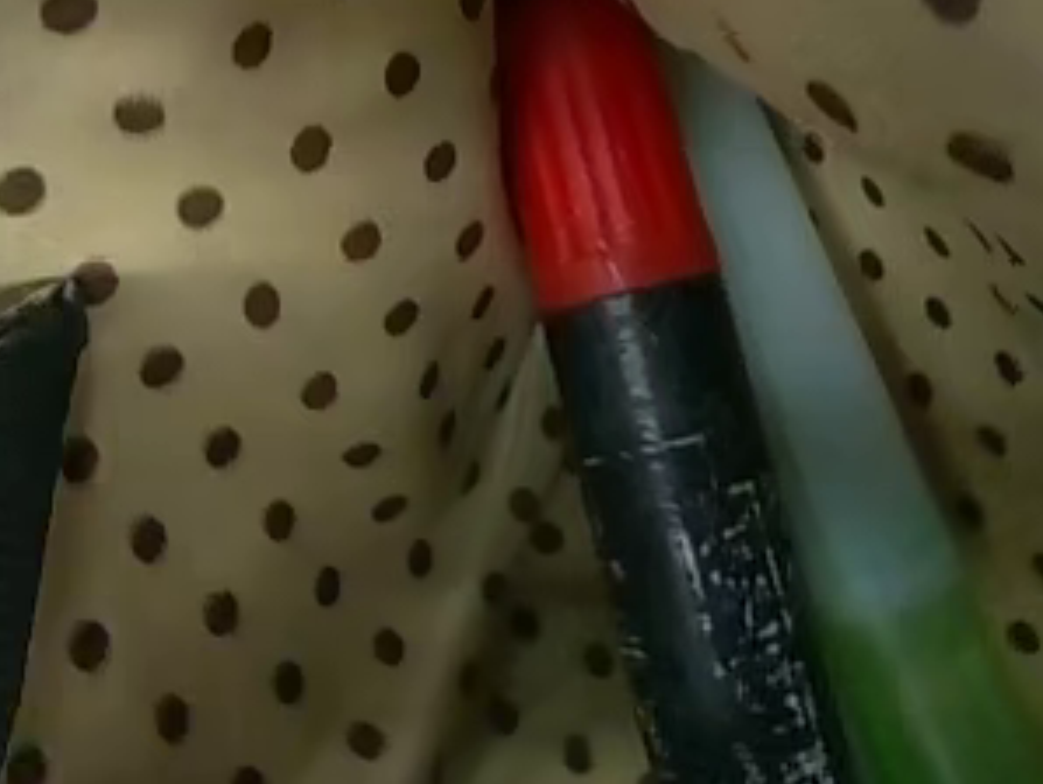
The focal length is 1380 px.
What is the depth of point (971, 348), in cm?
11.5
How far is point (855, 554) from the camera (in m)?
0.119
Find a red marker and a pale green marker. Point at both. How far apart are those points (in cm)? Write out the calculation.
Red marker: at (600, 187), depth: about 11.7 cm
Pale green marker: at (908, 715), depth: about 11.6 cm
Difference in the image plane: about 5.2 cm
Depth difference = 11.7 - 11.6 = 0.1 cm
Straight-line distance = sqrt(difference in the image plane^2 + depth difference^2) = sqrt(5.2^2 + 0.1^2) = 5.2 cm
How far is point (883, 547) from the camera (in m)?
0.119
